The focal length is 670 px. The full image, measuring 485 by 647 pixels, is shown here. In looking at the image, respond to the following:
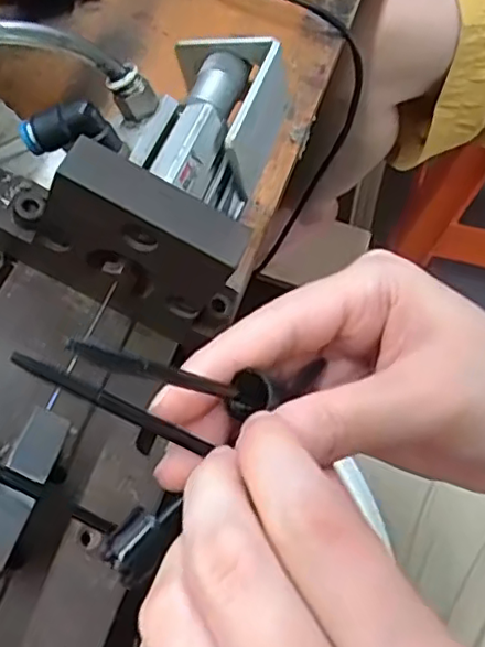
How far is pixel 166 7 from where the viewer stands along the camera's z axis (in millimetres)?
444

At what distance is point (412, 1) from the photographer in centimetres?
64.8

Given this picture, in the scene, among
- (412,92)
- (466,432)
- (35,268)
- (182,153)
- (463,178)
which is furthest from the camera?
(463,178)

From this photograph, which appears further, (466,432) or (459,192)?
(459,192)

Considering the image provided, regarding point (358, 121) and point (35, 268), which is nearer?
point (35, 268)

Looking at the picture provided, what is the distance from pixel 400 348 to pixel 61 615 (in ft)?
0.477

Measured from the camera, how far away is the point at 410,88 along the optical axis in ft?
2.232

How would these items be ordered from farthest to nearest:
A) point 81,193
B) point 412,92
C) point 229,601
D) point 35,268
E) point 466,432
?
point 412,92, point 35,268, point 81,193, point 466,432, point 229,601

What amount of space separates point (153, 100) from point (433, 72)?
0.492m

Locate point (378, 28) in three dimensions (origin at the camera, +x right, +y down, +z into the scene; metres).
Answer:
(0.134, -0.290, 0.640)

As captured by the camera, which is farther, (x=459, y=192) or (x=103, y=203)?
(x=459, y=192)

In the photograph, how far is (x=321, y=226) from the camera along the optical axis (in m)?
1.039

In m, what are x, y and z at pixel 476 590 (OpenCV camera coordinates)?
(0.132, 0.149, 0.408)

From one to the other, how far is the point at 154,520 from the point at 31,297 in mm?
126

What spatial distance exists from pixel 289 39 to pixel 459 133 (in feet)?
1.208

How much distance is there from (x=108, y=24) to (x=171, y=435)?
13.36 inches

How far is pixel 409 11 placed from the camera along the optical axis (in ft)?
2.132

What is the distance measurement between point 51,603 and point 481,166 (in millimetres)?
928

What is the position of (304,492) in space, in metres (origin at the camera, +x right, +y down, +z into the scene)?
(0.012, 0.033, 0.141)

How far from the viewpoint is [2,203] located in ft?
0.931

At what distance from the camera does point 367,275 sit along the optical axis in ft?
0.686

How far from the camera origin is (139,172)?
0.234m

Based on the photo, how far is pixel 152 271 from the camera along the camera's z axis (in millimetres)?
251
